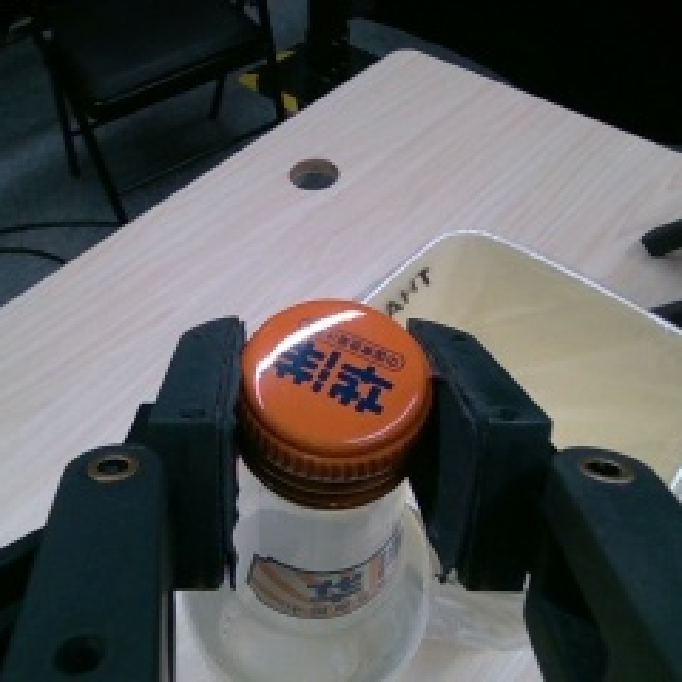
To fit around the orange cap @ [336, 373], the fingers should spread 2.6 cm.
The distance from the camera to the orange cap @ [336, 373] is 9.1 cm.
